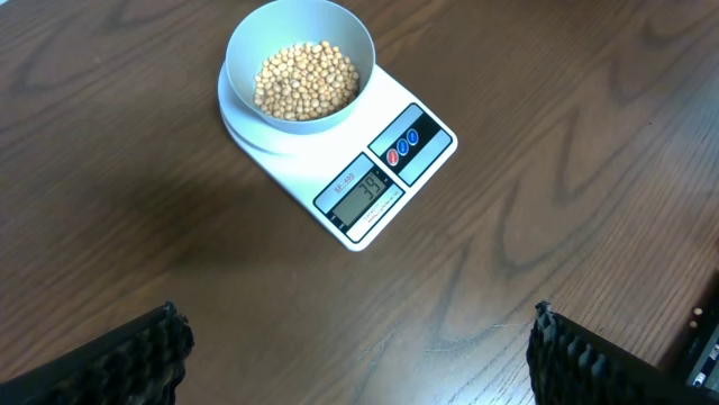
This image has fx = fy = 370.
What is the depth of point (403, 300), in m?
0.326
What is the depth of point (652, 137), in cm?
38.8
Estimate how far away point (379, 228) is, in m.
0.328
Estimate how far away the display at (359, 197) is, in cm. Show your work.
Real size ≈ 5.1 cm
Edges: (340, 218), (378, 179)
Size in pixels = √((378 - 340)² + (218 - 179)²) = 54 px
Distance from the camera = focal length · real size / size in pixels = 370 · 5.1 / 54 = 34.9 cm
